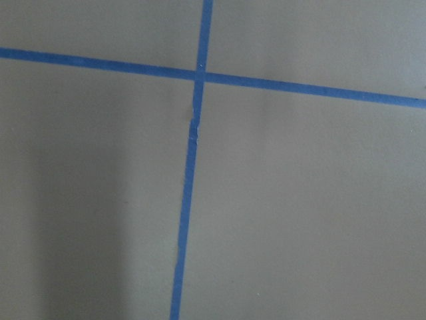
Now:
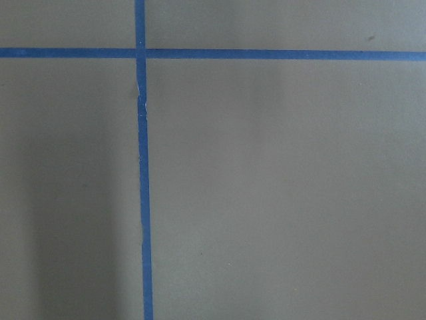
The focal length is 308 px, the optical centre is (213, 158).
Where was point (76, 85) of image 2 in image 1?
[132, 101]
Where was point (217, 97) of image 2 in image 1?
[269, 129]
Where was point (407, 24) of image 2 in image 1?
out of view
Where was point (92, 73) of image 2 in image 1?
[149, 91]
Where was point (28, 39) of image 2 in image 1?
[89, 49]
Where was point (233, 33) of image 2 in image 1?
[294, 67]
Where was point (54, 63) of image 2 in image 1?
[112, 76]
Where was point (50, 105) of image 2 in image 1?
[103, 118]
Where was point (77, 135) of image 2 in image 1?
[126, 151]
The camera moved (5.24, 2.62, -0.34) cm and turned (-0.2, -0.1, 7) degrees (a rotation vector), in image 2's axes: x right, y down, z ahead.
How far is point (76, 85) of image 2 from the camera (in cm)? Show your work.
Match in image 1: (132, 101)
Lens distortion: small
Corrected for the turn = (132, 101) rotated by (0.2, 0.1, -7) degrees = (126, 110)
Disparity in x = 126 - 76 = 50 px
Pixels from centre = 126 - 213 = -87 px
Depth = (focal length * move right - pixels from centre * move ahead) / disparity = (308 * 5.24 - (-87) * (-0.34)) / 50 = (1613.92 - 29.58) / 50 = 1584.34 / 50 = 31.7 cm
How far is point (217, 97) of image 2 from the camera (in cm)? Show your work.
Match in image 1: (269, 129)
Lens distortion: small
Corrected for the turn = (269, 129) rotated by (0.2, 0.1, -7) degrees = (266, 121)
Disparity in x = 266 - 217 = 49 px
Pixels from centre = 266 - 213 = 53 px
Depth = (focal length * move right - pixels from centre * move ahead) / disparity = (308 * 5.24 - 53 * (-0.34)) / 49 = (1613.92 - (-18.02)) / 49 = 1631.94 / 49 = 33.3 cm
